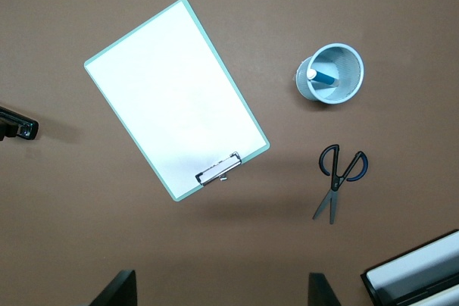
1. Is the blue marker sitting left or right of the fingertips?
right
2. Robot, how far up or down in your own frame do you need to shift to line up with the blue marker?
up 6.8in
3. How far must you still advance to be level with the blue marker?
11.4in
